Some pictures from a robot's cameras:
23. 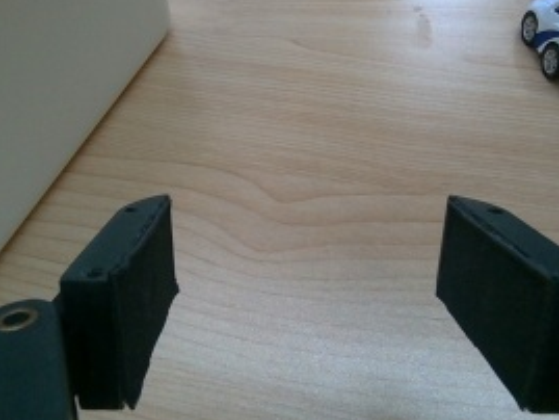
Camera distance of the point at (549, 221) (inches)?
Around 7 in.
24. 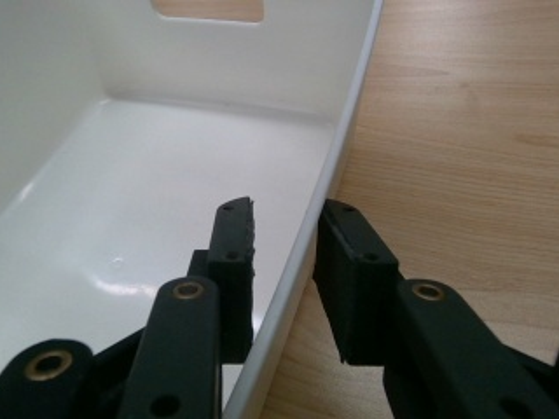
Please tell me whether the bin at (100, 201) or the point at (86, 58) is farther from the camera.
I think the point at (86, 58).
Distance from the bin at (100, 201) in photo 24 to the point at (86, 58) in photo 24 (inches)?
I'd say 4 in.
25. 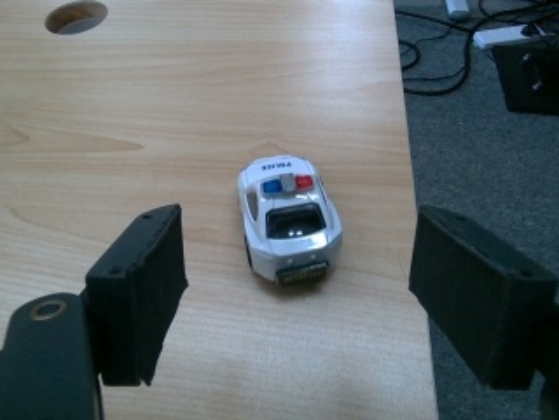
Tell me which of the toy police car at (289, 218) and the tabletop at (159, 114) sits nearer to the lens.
The toy police car is closest.
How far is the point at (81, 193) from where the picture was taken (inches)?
About 8 in.
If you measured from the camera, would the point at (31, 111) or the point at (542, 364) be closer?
The point at (542, 364), it seems.
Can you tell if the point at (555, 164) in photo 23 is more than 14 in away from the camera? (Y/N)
N
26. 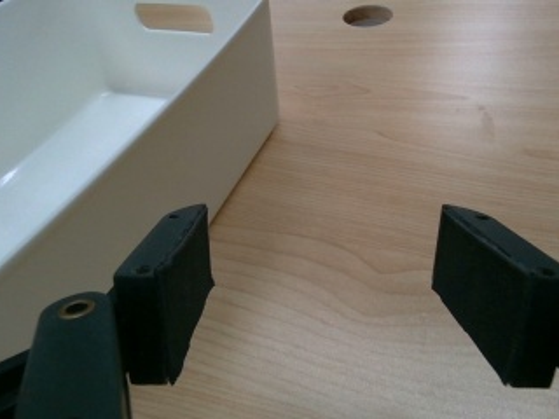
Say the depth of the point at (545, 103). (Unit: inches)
It's roughly 10 in from the lens.
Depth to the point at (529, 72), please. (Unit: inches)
I'd estimate 11 in.
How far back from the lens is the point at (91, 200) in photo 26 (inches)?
About 5 in from the camera.
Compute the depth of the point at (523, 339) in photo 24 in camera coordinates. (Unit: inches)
I'd say 6 in.
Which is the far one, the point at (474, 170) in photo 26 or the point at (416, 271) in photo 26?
The point at (474, 170) in photo 26, by depth.
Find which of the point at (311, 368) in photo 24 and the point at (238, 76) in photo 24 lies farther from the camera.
Farther: the point at (238, 76) in photo 24
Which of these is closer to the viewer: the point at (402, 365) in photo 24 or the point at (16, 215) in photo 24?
The point at (402, 365) in photo 24 sits closer.
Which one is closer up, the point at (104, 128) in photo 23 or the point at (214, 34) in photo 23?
Closer: the point at (104, 128) in photo 23
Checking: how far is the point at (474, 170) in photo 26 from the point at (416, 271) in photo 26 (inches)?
Straight line: 3 in.
